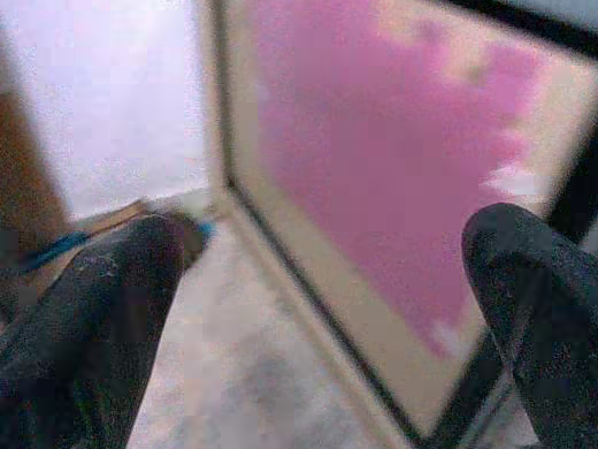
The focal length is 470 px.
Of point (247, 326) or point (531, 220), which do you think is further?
point (247, 326)

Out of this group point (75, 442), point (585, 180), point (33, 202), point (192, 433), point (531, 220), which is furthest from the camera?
point (33, 202)

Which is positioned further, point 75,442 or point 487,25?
point 487,25

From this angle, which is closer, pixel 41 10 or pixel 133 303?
pixel 133 303

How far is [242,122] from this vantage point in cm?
93.8

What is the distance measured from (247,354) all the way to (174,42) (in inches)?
25.13

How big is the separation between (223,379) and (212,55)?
2.071 feet

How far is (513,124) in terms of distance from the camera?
15.43 inches

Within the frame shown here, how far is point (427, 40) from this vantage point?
448 millimetres

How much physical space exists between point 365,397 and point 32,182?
0.749m

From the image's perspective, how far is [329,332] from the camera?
861mm

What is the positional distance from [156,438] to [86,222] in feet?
1.624

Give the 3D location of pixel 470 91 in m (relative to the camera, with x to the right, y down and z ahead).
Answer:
(0.155, -0.120, 0.420)

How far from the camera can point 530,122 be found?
0.377 m

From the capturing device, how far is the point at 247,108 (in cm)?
89.0

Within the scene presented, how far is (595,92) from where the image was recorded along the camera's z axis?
0.329 metres

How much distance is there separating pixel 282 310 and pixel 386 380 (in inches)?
12.23

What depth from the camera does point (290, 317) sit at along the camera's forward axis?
0.980 m

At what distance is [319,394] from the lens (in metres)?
0.865

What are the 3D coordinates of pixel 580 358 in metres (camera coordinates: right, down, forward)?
(0.039, 0.019, 0.066)

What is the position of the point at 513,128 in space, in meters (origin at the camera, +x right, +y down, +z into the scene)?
(0.181, -0.081, 0.393)

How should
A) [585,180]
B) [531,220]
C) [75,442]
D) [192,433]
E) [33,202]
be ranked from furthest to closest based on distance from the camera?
[33,202]
[192,433]
[585,180]
[531,220]
[75,442]

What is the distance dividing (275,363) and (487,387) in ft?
1.504
